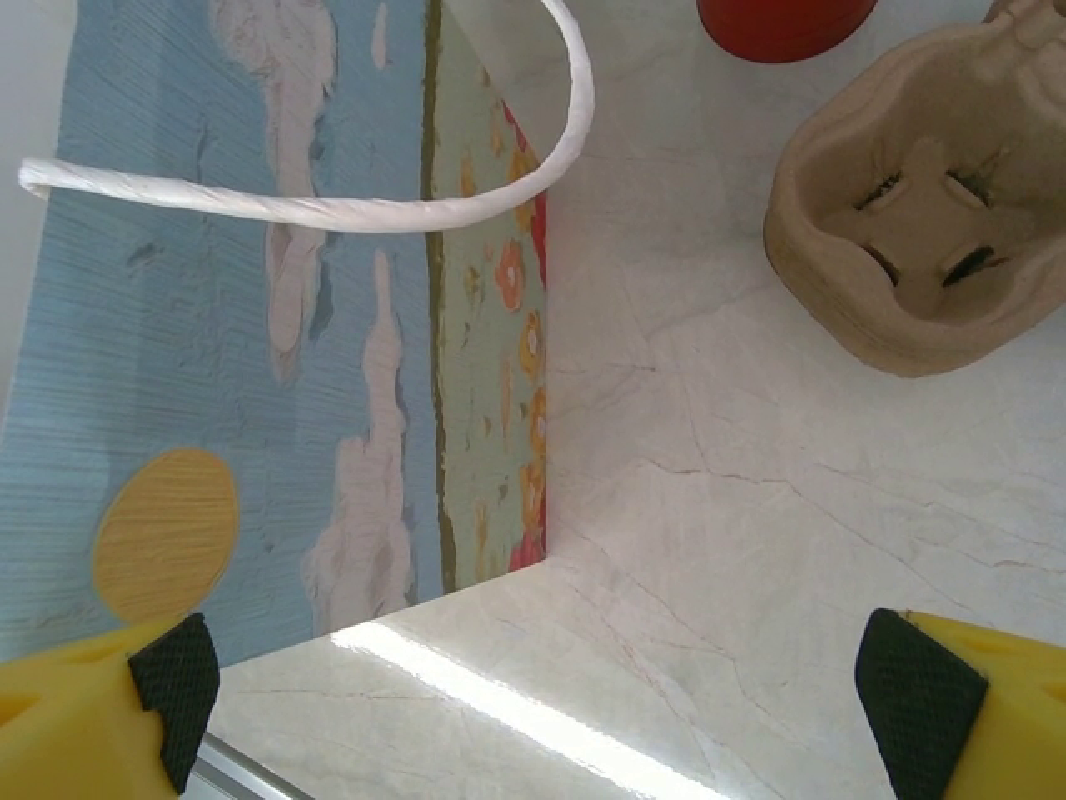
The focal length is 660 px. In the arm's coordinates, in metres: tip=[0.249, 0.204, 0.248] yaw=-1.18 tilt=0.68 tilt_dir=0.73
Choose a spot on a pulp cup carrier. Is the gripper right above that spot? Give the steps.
Pulp cup carrier: at (908, 234)
Spot straight below the gripper: (660, 557)
Gap right in the image ≈ 0.109 m
Gap up in the image ≈ 0.130 m
Image right, in the arm's axes = (cos(yaw), sin(yaw)) = (cos(-1.18), sin(-1.18)) = (0.381, -0.925)
Image up, in the arm's axes = (-sin(yaw), cos(yaw)) = (0.925, 0.381)
Move = gap right × image right + gap up × image up = 0.109 × (0.381, -0.925) + 0.130 × (0.925, 0.381) = (0.162, -0.051) m
Target = tip + move = (0.249, 0.204) + (0.162, -0.051) = (0.411, 0.153) m
Length of the move = √(0.162² + (-0.051)²) = 0.170 m
Lined up (within 0.02 m)? 0.170 ≥ 0.02, so no
